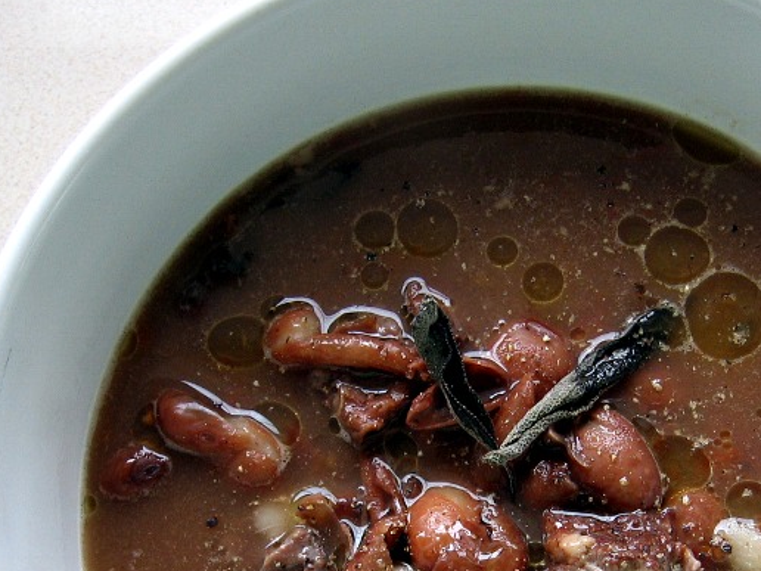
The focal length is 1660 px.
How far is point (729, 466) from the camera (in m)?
0.24
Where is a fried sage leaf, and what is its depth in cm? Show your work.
Position in the image: (589, 378)
Opposite edges: (488, 464), (674, 310)
Apparent size = sqrt((674 - 488)^2 + (464 - 310)^2) = 241 px
Physical size ≈ 3.5 cm
Depth = focal length * physical size / apparent size = 1660 * 3.5 / 241 = 24.1 cm
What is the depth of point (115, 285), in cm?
24.0
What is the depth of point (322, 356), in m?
0.24
